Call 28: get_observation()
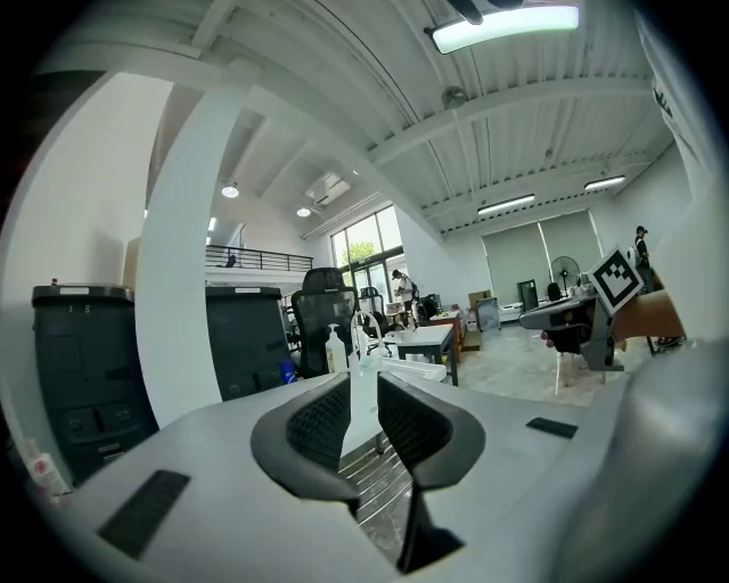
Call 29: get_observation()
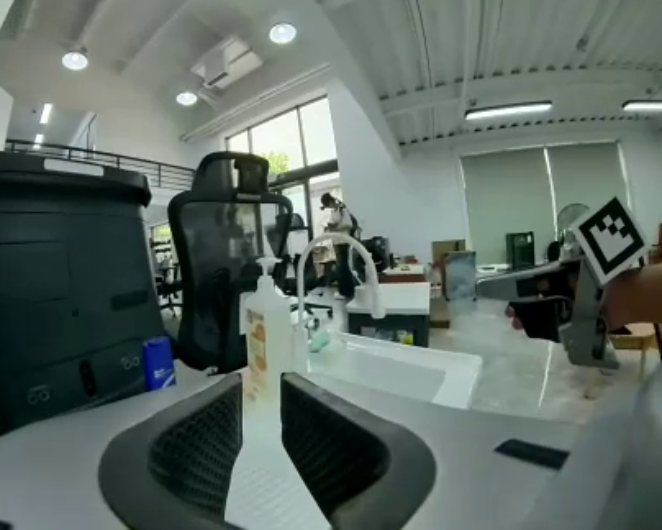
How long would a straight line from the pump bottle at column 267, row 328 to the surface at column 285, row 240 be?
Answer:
Approximately 0.63 m.
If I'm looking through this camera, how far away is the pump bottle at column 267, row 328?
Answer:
Approximately 0.48 m.
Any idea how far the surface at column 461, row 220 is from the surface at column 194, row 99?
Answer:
Approximately 6.64 m.
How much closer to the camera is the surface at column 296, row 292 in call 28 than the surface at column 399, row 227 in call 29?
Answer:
4.01 m.
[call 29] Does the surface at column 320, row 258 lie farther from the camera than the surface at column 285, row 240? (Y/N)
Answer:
Y.
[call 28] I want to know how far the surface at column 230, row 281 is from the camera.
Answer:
Approximately 4.82 m.
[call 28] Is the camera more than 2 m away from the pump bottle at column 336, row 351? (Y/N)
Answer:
N.
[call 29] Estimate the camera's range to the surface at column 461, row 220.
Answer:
Approximately 4.80 m.
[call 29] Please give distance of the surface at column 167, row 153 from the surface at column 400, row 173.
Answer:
Approximately 5.81 m.
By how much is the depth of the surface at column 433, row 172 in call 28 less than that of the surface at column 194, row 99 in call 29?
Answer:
2.53 m.
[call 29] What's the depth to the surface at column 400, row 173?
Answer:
Approximately 5.00 m.
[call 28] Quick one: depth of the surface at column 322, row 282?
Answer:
Approximately 1.20 m.
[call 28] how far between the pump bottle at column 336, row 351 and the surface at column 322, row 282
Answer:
Approximately 0.56 m.
